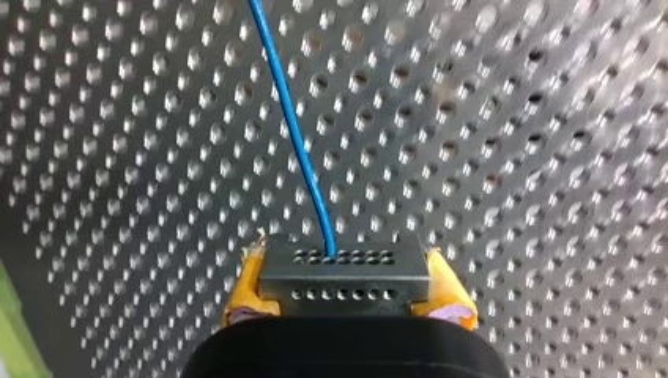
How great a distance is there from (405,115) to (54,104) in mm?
195

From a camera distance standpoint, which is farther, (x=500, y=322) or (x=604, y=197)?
(x=500, y=322)

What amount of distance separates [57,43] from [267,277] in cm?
21.2

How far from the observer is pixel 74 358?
0.36 metres

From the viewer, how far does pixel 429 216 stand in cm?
25.5

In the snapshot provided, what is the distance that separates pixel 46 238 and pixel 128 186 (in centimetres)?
8.1

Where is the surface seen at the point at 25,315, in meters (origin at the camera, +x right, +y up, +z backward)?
(-0.229, -0.084, -0.352)

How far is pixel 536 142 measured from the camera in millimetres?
230

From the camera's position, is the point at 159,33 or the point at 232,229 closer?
the point at 159,33

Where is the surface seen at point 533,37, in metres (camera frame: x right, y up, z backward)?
(0.086, 0.072, -0.208)

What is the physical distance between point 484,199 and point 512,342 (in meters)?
0.10

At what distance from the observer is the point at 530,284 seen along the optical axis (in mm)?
264

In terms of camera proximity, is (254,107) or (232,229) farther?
(232,229)

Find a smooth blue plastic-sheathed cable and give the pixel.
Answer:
[292,131]

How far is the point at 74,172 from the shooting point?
0.29 m

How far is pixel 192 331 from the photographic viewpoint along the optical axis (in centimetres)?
32.9

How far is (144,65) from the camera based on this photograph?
0.24 meters

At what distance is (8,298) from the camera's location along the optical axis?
34.7 cm
